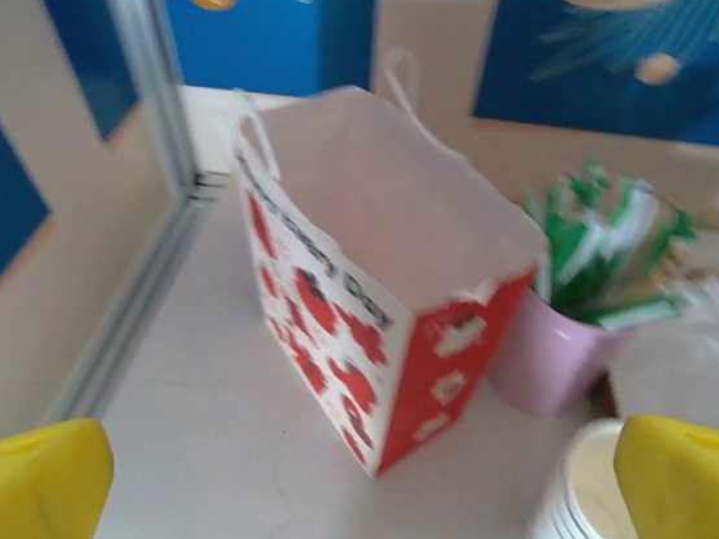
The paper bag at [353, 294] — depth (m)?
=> 0.319
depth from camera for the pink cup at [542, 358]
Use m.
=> 0.458
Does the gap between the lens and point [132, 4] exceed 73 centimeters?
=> No.
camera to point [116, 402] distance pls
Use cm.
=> 51.4
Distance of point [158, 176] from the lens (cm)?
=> 70.3
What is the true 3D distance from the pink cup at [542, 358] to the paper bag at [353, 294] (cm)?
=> 22.6
